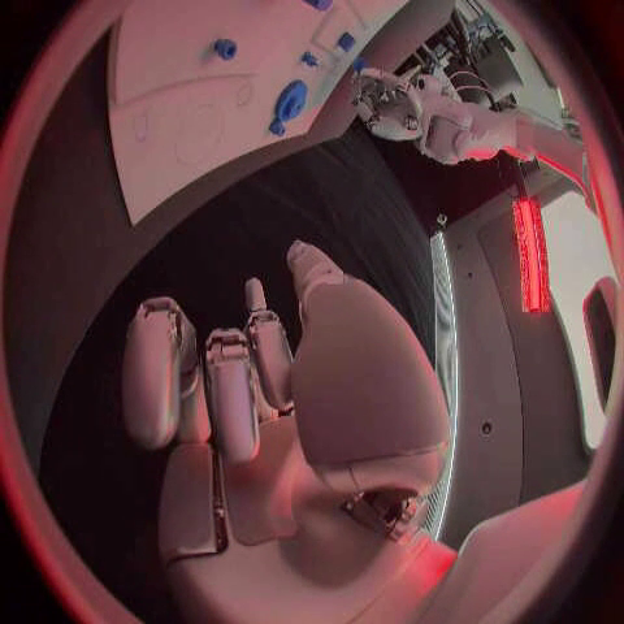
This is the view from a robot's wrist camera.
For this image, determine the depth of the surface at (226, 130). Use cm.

approx. 15.5 centimeters

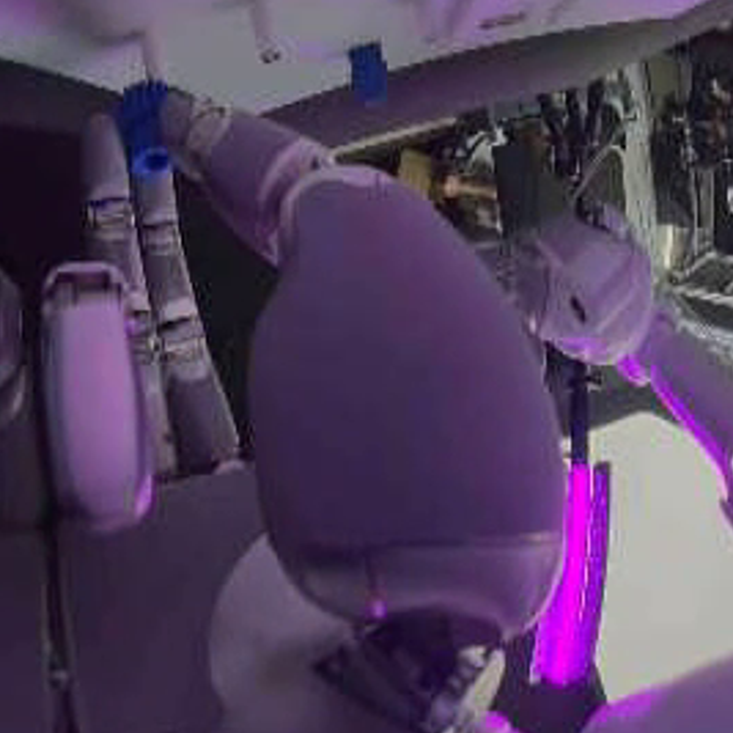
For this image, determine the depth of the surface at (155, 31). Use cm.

approx. 8.9 centimeters

